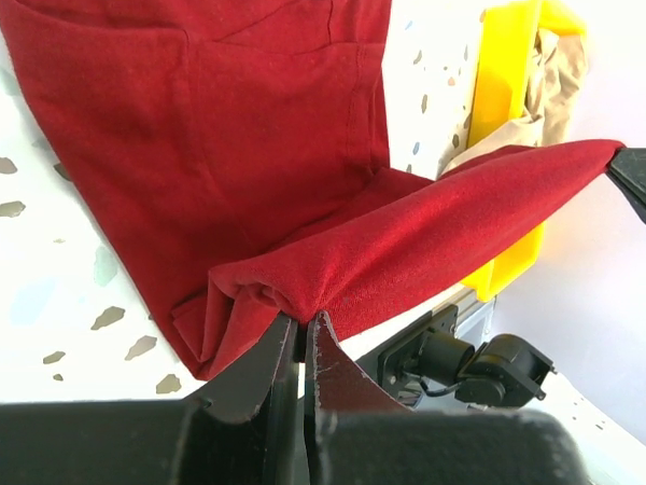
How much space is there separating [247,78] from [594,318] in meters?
0.695

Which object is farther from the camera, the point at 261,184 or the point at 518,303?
the point at 518,303

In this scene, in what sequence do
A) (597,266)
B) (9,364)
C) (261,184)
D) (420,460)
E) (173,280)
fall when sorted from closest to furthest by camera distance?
1. (420,460)
2. (9,364)
3. (173,280)
4. (261,184)
5. (597,266)

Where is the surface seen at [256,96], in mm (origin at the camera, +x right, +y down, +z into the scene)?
(-41, -90, 260)

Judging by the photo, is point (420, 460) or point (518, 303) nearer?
point (420, 460)

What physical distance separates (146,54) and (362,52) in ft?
0.582

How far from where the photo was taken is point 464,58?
1.564 ft

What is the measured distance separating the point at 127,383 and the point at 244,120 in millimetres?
175

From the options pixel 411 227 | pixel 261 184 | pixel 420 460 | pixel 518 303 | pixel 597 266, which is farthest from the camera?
pixel 518 303

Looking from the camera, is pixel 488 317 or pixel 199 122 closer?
pixel 199 122

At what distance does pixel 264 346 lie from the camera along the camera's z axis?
0.337 ft

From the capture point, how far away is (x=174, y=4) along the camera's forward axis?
8.32 inches

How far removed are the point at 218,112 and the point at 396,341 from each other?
1.210 ft

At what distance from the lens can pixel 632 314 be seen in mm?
647

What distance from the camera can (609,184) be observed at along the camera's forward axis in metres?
0.630

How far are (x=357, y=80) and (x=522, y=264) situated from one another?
48.4 cm

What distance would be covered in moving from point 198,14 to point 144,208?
107 millimetres

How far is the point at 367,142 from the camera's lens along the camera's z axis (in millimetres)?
350

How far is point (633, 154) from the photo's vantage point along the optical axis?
0.265 meters

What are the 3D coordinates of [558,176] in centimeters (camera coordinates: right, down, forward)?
(13.3, -3.8, 23.5)

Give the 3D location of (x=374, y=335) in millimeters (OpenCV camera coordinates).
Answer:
(58, 105, 472)

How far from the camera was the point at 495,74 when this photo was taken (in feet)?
1.611

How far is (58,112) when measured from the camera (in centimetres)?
18.6
